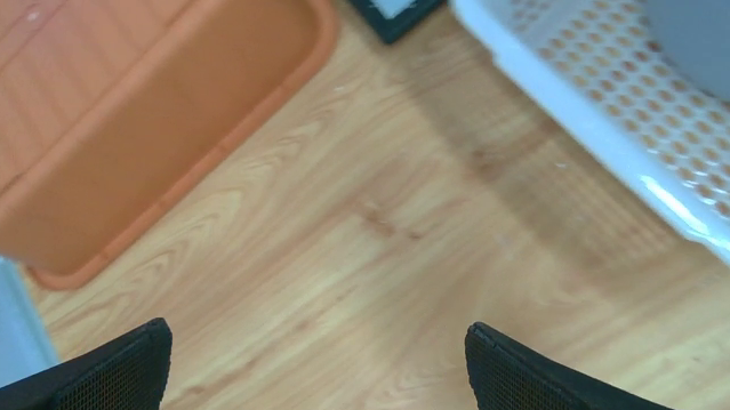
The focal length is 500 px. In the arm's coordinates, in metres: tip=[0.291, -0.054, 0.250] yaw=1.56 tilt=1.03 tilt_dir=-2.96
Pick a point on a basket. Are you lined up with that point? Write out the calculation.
Basket: at (695, 151)
Going straight down, the gripper lands at: (414, 332)
Error right in the picture ≈ 0.190 m
Error up in the picture ≈ 0.126 m
Picture right, in the arm's axes = (cos(yaw), sin(yaw)) = (cos(1.56), sin(1.56)) = (0.011, 1.000)
Picture up, in the arm's axes = (-sin(yaw), cos(yaw)) = (-1.000, 0.011)
Move = error right × picture right + error up × picture up = 0.190 × (0.011, 1.000) + 0.126 × (-1.000, 0.011) = (-0.124, 0.191) m
Target = tip + move = (0.291, -0.054) + (-0.124, 0.191) = (0.167, 0.137) m
Distance to move = √((-0.124)² + 0.191²) = 0.228 m
Lined up (within 0.02 m)? 0.228 ≥ 0.02, so no
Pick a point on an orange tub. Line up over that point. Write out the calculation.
Orange tub: at (75, 96)
Going straight down, the gripper lands at: (414, 332)
Error right in the picture ≈ -0.231 m
Error up in the picture ≈ 0.167 m
Picture right, in the arm's axes = (cos(yaw), sin(yaw)) = (cos(1.56), sin(1.56)) = (0.011, 1.000)
Picture up, in the arm's axes = (-sin(yaw), cos(yaw)) = (-1.000, 0.011)
Move = error right × picture right + error up × picture up = -0.231 × (0.011, 1.000) + 0.167 × (-1.000, 0.011) = (-0.170, -0.229) m
Target = tip + move = (0.291, -0.054) + (-0.170, -0.229) = (0.121, -0.283) m
Distance to move = √((-0.170)² + (-0.229)²) = 0.285 m
Lined up before moving (within 0.02 m)? 0.285 ≥ 0.02, so no
